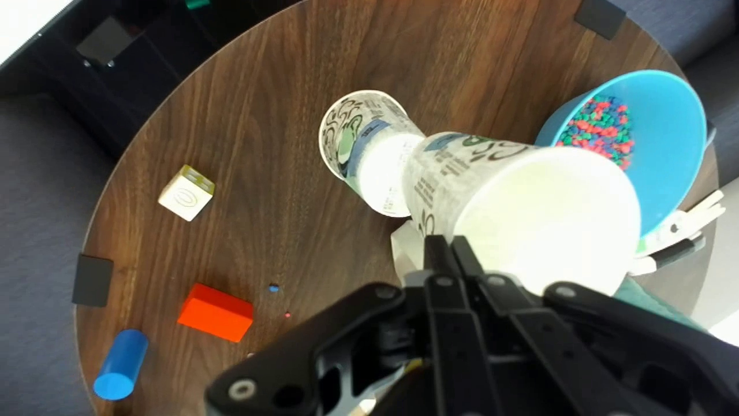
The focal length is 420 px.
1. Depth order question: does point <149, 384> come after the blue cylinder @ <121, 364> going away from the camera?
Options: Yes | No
Yes
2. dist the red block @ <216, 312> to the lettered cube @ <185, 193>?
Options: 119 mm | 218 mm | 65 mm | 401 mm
119 mm
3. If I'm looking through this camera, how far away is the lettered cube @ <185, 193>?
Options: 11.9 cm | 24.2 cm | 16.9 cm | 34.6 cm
34.6 cm
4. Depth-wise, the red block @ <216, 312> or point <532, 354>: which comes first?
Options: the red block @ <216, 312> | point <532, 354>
point <532, 354>
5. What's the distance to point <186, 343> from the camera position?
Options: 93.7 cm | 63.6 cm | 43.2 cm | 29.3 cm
43.2 cm
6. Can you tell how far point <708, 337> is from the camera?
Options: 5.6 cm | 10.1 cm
10.1 cm
